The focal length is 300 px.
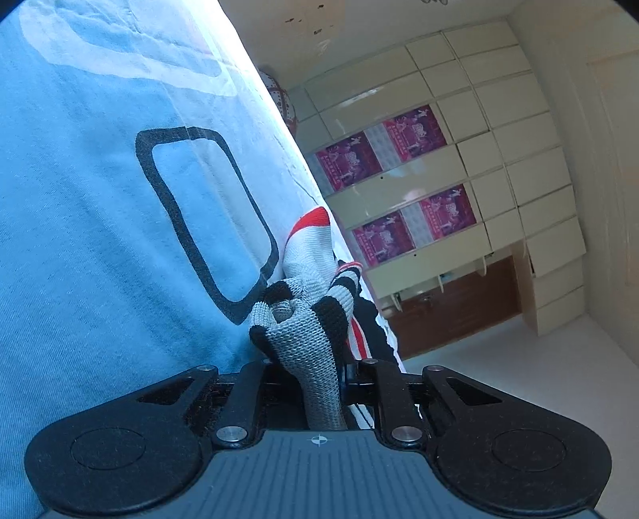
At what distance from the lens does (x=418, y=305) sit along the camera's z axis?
11.368ft

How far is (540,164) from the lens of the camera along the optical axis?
2.13 metres

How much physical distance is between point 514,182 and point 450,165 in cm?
68.5

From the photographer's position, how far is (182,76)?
179 millimetres

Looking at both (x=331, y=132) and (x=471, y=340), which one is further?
(x=471, y=340)

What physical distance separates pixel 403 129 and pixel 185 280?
260.7 cm

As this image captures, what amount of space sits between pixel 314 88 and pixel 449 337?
3.25 metres

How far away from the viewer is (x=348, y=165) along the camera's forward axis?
8.092ft

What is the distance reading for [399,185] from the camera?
2482 mm

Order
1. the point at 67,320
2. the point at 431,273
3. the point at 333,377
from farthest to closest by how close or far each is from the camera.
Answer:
the point at 431,273 → the point at 333,377 → the point at 67,320

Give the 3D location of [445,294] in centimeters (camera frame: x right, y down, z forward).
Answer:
(148.9, 20.9, 335.4)

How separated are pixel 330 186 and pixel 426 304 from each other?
1.85 metres

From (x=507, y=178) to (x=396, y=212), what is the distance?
114.3 centimetres

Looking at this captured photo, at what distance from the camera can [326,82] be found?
86.02 inches

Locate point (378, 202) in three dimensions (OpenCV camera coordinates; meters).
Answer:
(0.514, -0.663, 2.567)

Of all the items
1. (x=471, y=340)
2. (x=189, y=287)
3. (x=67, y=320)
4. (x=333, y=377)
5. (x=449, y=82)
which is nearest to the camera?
(x=67, y=320)

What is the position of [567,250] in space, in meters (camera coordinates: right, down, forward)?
(2.655, -0.291, 2.389)

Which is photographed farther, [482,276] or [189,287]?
[482,276]

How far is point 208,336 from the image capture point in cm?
13.0

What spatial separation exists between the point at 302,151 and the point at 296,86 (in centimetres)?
60.9

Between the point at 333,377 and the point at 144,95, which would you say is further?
the point at 144,95

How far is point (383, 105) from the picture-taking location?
2213 mm

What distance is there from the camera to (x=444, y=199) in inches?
96.99
